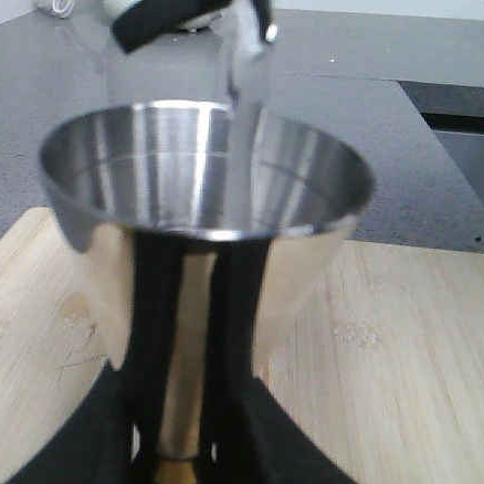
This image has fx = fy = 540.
- Figure out the distance from the fingertips to the jigger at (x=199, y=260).
A) 13.7 cm
B) 2.9 cm
C) 29.9 cm
D) 6.3 cm
- D) 6.3 cm
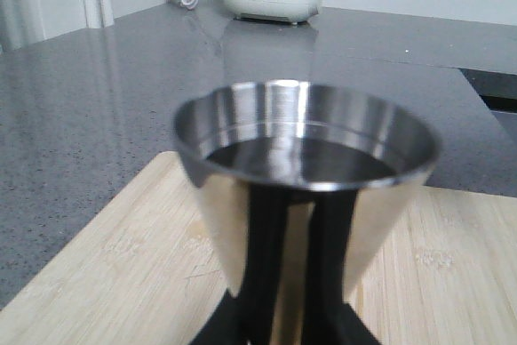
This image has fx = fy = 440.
- Figure out the distance from the fingertips to the jigger.
A) 6.8 cm
B) 4.2 cm
C) 10.9 cm
- B) 4.2 cm
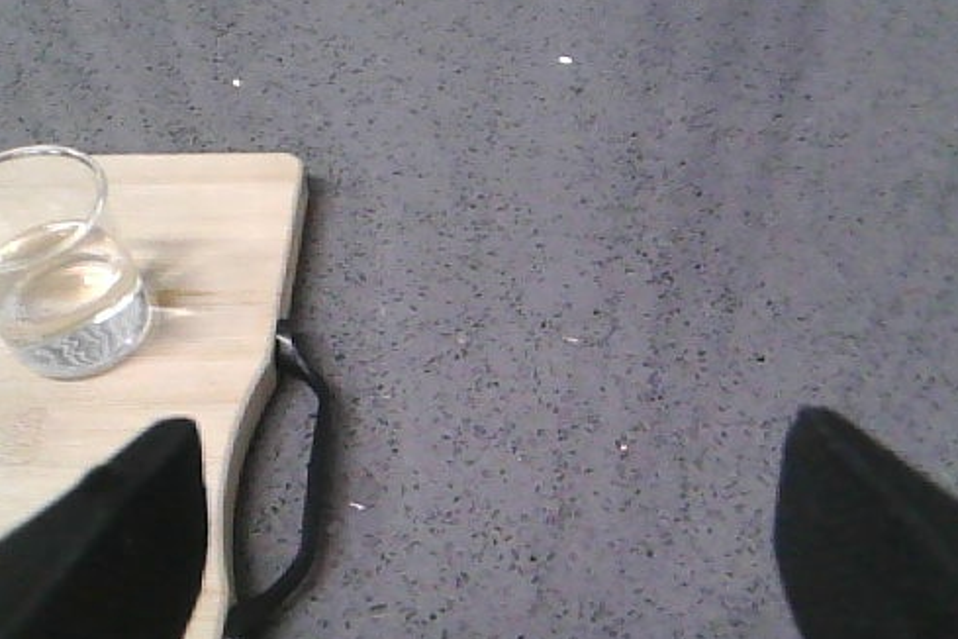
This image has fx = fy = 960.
- Figure out the distance from the fingertips to the black handle.
A) 33.1 cm
B) 17.7 cm
C) 9.5 cm
- B) 17.7 cm
